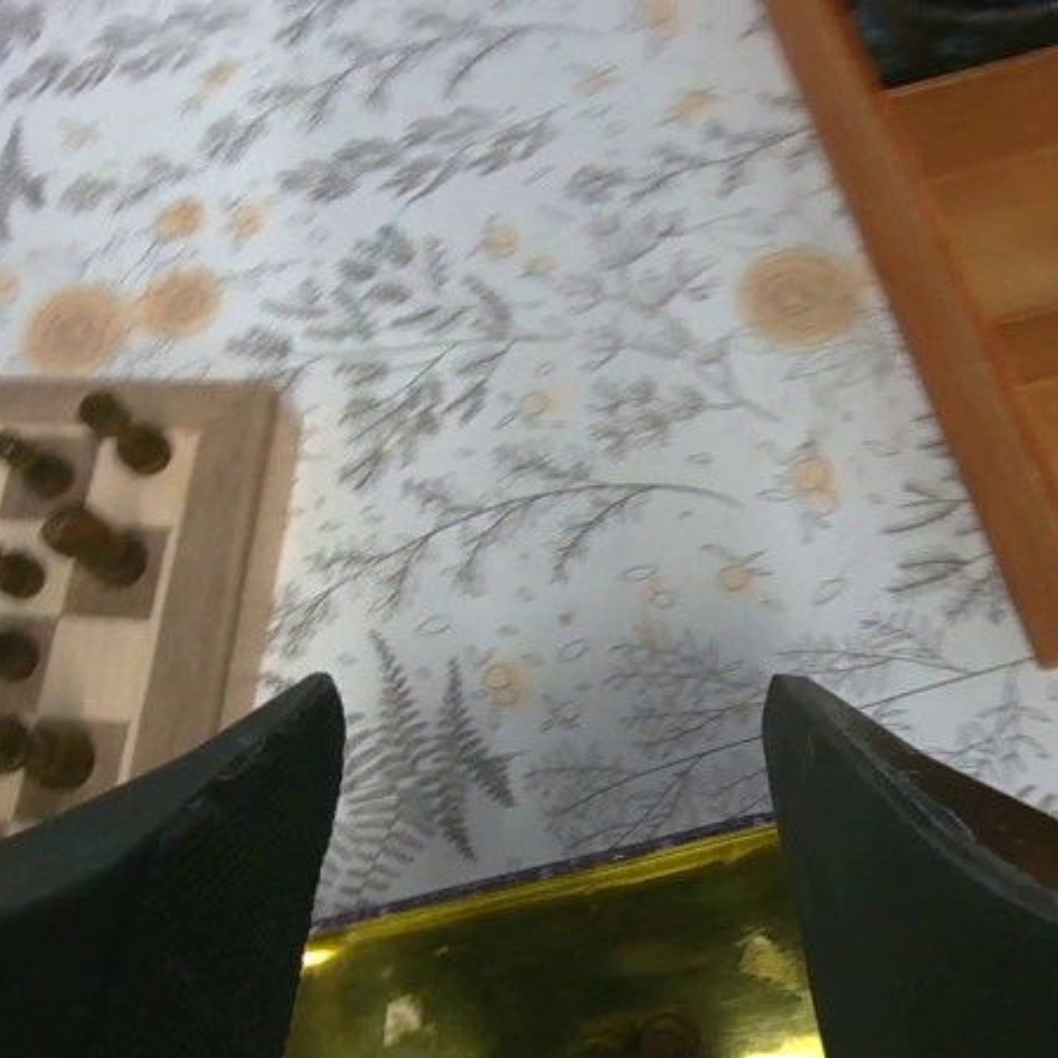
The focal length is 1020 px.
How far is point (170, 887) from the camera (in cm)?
8.4
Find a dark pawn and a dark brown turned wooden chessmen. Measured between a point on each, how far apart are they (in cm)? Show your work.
Dark pawn: at (137, 437), depth: about 31.0 cm
Dark brown turned wooden chessmen: at (76, 531), depth: about 28.3 cm
Difference in the image plane: about 3.1 cm
Depth difference = 31.0 - 28.3 = 2.7 cm
Distance = sqrt(difference in the image plane^2 + depth difference^2) = sqrt(3.1^2 + 2.7^2) = 4.1 cm
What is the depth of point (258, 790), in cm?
10.7
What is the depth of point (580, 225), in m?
0.36
